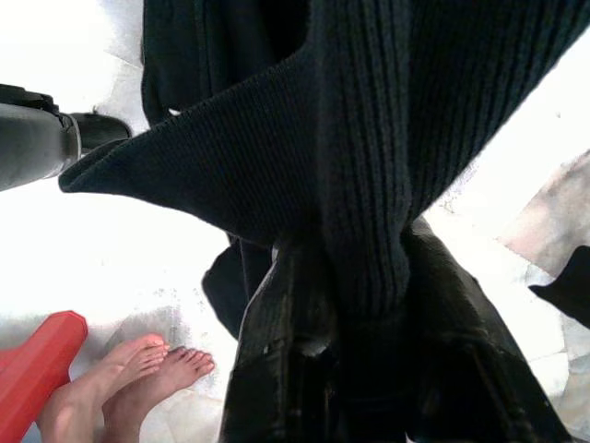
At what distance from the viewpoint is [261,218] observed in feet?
0.302

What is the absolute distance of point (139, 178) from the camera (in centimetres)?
9.1

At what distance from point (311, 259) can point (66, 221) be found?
2.483ft

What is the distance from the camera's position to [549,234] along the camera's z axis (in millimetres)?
972

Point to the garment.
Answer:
(356, 195)

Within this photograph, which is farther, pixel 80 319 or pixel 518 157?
pixel 518 157

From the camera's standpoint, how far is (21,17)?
1.943 ft

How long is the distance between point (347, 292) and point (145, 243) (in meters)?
0.739

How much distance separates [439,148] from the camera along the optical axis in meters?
0.063

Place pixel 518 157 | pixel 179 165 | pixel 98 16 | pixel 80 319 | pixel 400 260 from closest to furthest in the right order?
pixel 400 260
pixel 179 165
pixel 98 16
pixel 80 319
pixel 518 157

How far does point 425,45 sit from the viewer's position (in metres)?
0.061

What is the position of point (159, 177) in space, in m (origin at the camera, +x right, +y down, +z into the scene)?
(-0.032, -0.009, 0.090)

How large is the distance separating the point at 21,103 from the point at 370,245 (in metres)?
0.390

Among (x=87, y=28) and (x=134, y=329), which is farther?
(x=134, y=329)

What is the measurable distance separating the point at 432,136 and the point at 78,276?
807mm

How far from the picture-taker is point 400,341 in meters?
0.061

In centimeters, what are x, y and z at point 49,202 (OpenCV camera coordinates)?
(-44.3, -2.5, 67.4)

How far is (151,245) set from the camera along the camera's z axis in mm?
740
